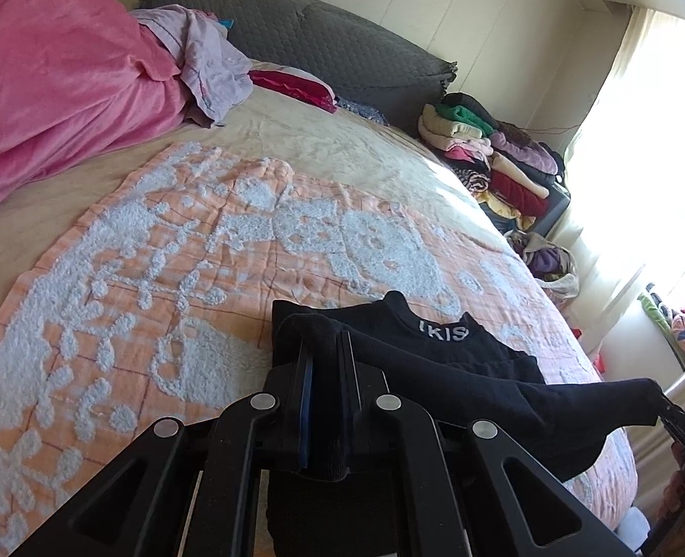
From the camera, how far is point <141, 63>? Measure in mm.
Its depth is about 319 millimeters.
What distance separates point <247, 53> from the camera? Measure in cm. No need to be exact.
Approximately 143 centimeters.
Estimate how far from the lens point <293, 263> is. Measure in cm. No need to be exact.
Roughly 36 centimeters.
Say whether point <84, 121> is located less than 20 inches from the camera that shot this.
yes
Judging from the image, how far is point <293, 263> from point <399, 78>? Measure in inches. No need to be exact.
Close to 74 inches.
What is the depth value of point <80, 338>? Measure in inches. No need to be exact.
Maybe 7 inches.
